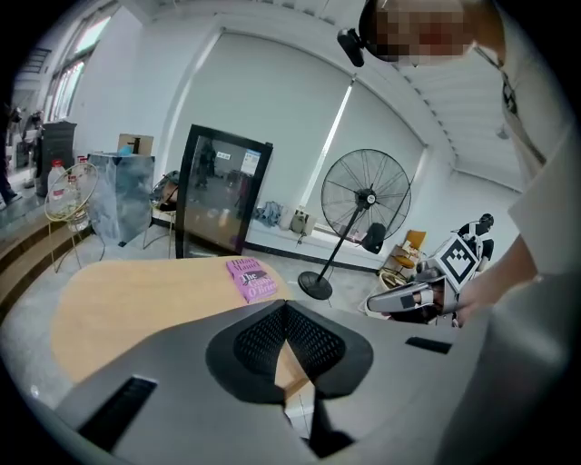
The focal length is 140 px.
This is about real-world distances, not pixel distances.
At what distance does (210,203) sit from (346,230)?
109.8 centimetres

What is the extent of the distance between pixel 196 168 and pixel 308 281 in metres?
1.40

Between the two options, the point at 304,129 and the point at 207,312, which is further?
the point at 304,129

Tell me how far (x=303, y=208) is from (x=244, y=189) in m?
1.24

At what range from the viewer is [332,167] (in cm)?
103.7

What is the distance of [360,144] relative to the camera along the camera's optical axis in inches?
59.65

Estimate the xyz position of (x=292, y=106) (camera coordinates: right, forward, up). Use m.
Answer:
(0.055, 1.224, 1.421)

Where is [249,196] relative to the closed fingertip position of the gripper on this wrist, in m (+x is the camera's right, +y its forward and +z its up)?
(-0.198, 0.539, 0.230)

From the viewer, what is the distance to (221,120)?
1166 mm

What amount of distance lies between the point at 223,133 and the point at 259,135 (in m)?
1.05

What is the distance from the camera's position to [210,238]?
0.73 metres

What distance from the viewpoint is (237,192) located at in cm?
62.9

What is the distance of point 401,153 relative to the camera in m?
1.62

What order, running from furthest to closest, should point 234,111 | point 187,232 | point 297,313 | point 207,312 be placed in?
point 234,111 > point 187,232 > point 207,312 > point 297,313

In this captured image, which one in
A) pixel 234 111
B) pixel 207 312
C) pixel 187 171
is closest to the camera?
pixel 207 312

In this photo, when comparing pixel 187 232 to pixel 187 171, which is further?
pixel 187 232

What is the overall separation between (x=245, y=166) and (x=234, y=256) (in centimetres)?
47.5

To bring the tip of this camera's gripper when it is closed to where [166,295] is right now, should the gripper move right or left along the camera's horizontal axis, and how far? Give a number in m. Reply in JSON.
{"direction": "left", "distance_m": 0.453}

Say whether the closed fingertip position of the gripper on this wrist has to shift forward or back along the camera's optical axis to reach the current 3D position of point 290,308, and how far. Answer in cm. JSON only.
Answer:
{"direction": "back", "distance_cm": 2.2}

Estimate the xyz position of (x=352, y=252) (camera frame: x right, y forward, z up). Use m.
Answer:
(0.988, 1.967, -0.313)

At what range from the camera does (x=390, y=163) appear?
34.63 inches

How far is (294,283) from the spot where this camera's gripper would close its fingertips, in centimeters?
138.1

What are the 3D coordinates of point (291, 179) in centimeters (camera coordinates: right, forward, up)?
(4.8, 161.0, 65.0)

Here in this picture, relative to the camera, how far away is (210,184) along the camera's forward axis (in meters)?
0.58

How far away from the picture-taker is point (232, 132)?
1254 millimetres

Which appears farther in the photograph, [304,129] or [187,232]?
[304,129]

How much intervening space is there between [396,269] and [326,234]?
174.6cm
